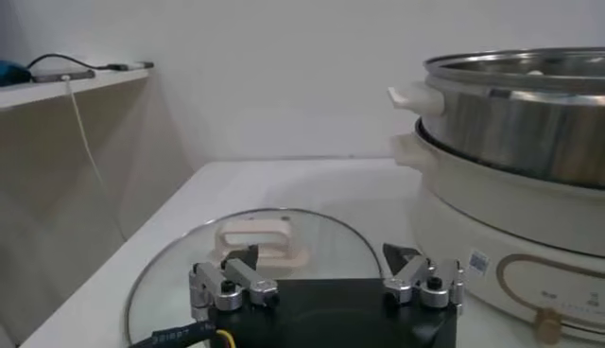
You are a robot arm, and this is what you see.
Give me the depth of the spot at pixel column 203, row 244.
1. 42.0 cm 2. 59.9 cm 3. 29.4 cm 4. 85.5 cm
1.
Can you tell how far the spot at pixel column 24, row 321 is from the camera?
1. 101.6 cm 2. 48.6 cm 3. 212.3 cm
1.
How far off is the spot at pixel column 278, row 261 from whoever took this picture?
1. 52.3 cm 2. 33.9 cm 3. 123.8 cm 4. 80.4 cm
2.
Which is nearer in depth, the spot at pixel column 73, row 121 or the spot at pixel column 205, row 254?
1. the spot at pixel column 73, row 121 2. the spot at pixel column 205, row 254
2.
distance from camera to the spot at pixel column 143, row 29?
1. 61.8 cm 2. 116.1 cm 3. 32.9 cm 4. 218.0 cm
1.
how far the spot at pixel column 24, row 321 from the spot at pixel column 40, row 15
1. 470.2 cm 2. 97.3 cm 3. 213.9 cm 4. 44.3 cm
2.
What's the as-the-crow-flies distance from the spot at pixel column 143, row 29 to the spot at pixel column 73, row 121?
1. 68.2 cm 2. 27.8 cm 3. 43.5 cm 4. 17.7 cm
2.
